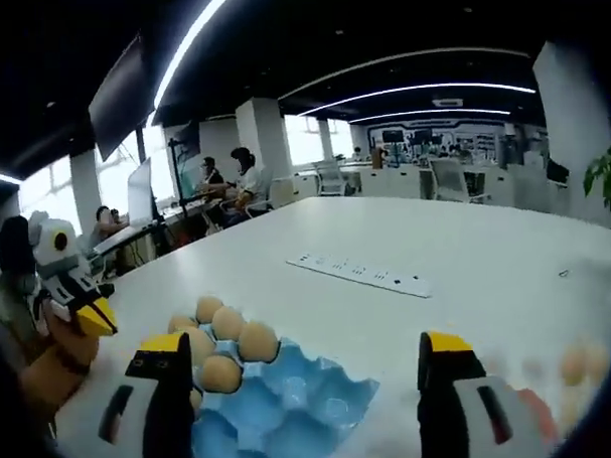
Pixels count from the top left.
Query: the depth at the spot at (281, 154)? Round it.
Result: 171in
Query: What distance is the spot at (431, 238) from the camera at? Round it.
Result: 16in
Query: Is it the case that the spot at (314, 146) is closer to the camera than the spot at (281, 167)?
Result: No
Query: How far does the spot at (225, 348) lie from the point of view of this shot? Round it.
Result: 7in
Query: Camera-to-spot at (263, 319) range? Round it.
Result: 11in
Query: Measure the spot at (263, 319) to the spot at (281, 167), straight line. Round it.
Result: 172in
